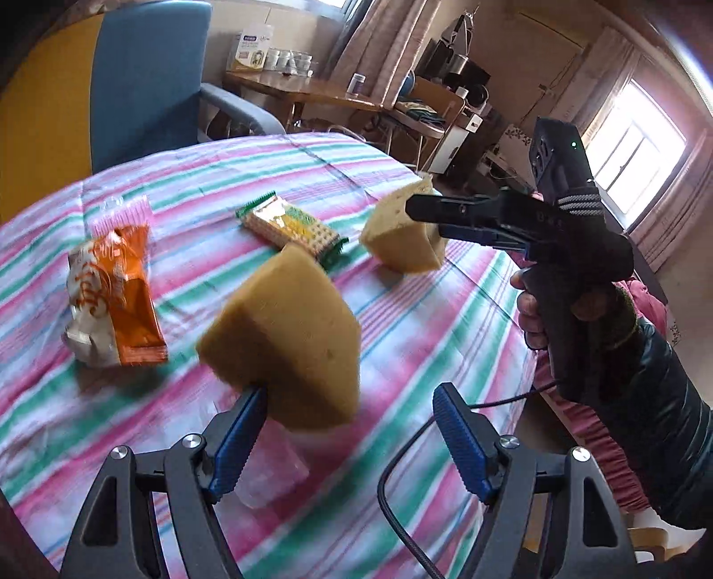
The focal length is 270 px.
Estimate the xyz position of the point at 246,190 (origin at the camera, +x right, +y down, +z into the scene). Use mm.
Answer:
(-122, -141, 282)

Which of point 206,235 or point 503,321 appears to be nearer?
point 206,235

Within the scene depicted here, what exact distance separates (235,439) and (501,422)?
0.777 ft

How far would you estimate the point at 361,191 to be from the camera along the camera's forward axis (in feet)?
1.203

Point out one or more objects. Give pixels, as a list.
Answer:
- dark sleeve (659,422)

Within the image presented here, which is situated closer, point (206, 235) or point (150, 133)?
point (206, 235)

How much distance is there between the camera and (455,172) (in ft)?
6.894

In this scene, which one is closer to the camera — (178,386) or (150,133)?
(178,386)

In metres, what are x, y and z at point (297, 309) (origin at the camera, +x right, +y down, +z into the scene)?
(-0.022, -0.001, 0.110)

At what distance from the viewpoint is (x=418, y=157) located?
5.302 feet

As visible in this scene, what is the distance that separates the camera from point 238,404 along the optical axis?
91 mm

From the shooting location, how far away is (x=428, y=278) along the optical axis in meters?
0.299

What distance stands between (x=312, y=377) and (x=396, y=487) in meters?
0.108

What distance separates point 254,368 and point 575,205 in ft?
0.658

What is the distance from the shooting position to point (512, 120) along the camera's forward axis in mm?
1705

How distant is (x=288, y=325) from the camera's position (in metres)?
0.105

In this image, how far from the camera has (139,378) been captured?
0.135 m

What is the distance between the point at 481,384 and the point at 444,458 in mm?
86
